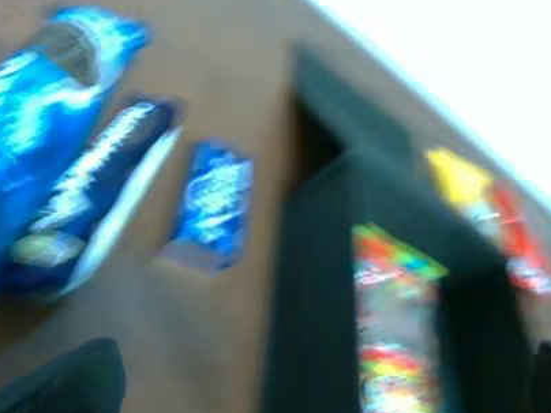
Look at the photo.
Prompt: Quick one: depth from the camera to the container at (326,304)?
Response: Approx. 234 millimetres

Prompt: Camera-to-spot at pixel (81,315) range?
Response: Approx. 215 millimetres

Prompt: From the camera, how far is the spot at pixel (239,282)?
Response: Approx. 279 millimetres

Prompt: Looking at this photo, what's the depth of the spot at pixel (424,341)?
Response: Approx. 327 millimetres

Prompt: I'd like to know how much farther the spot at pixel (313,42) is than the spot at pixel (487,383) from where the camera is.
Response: Approx. 175 millimetres

